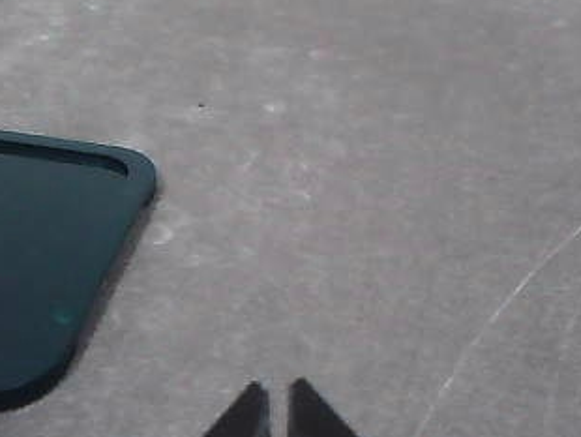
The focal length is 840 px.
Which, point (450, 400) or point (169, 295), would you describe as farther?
point (169, 295)

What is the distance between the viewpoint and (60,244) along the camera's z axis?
0.337 meters

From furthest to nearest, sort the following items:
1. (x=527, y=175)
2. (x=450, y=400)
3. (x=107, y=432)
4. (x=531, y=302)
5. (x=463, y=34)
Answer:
(x=463, y=34) → (x=527, y=175) → (x=531, y=302) → (x=450, y=400) → (x=107, y=432)

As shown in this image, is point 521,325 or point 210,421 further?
point 521,325

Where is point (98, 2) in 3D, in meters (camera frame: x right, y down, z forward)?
(-0.130, -0.146, 0.568)

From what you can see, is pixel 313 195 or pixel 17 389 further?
pixel 313 195

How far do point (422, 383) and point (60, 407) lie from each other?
0.124 meters

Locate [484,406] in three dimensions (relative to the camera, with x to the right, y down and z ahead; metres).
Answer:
(0.067, 0.065, 0.294)

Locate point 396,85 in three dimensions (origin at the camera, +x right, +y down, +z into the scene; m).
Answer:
(0.064, -0.081, 0.512)

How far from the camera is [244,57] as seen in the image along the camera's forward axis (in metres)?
0.520

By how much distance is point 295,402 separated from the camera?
11.4 cm

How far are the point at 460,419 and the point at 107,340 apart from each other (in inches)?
4.93

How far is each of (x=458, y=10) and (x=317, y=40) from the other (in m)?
0.140

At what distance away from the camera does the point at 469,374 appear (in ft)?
1.005

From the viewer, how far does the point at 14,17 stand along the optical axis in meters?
0.531

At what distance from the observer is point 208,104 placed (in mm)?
463

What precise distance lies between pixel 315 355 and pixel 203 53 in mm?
268

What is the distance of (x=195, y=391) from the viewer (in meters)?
0.284

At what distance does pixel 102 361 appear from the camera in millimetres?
291

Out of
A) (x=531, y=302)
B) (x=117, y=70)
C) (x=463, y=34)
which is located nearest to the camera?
(x=531, y=302)

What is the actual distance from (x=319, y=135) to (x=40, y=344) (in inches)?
8.12

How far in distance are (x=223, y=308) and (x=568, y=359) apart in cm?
13.1

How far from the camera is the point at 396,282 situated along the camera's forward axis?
34.7cm
